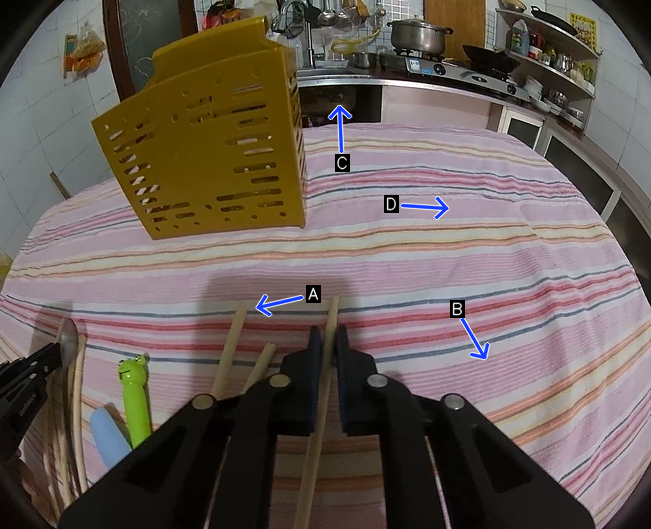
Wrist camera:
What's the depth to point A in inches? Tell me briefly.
Point A lies at roughly 6 inches from the camera.

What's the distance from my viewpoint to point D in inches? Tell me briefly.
Point D is at a depth of 7 inches.

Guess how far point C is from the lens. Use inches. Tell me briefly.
Looking through the camera, point C is about 33 inches away.

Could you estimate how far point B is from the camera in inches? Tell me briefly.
The depth of point B is 4 inches.

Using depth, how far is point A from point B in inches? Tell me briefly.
Point A and point B are 5 inches apart.

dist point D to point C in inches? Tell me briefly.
Point D and point C sit about 34 inches from each other.

